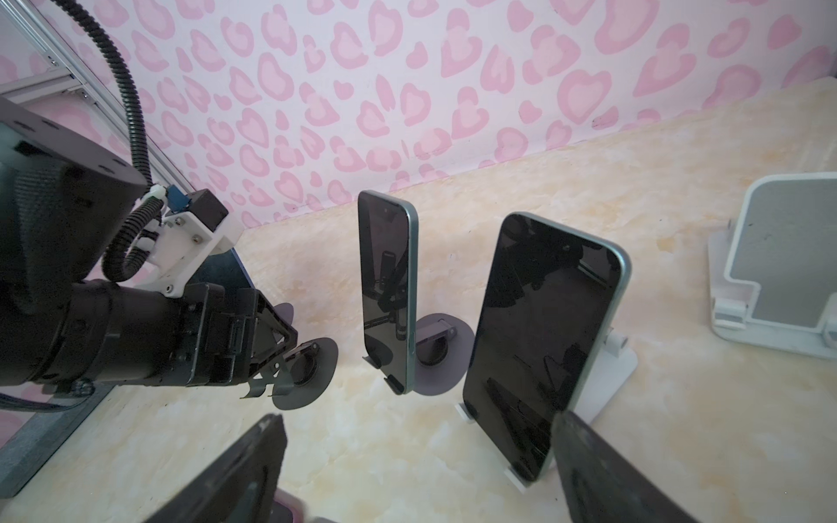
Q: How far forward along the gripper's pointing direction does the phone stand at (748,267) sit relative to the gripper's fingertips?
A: 4.2 in
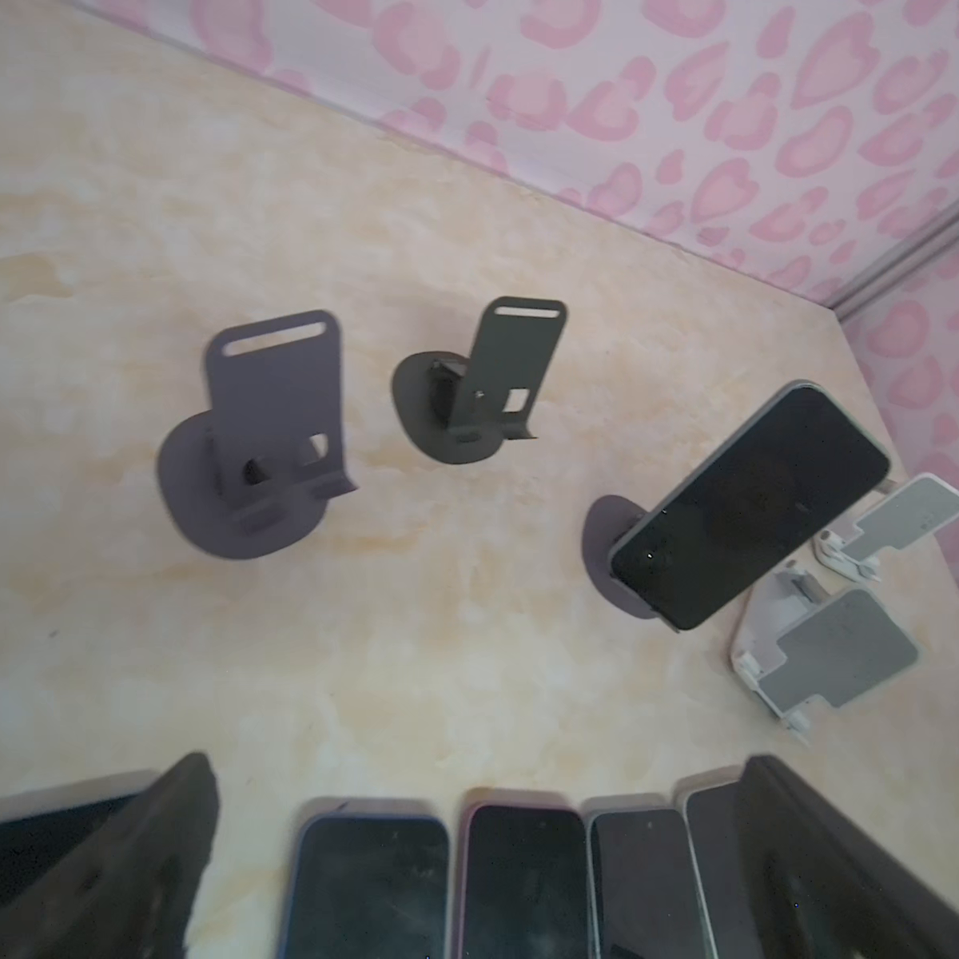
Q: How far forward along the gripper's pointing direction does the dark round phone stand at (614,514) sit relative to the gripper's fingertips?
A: 11.1 in
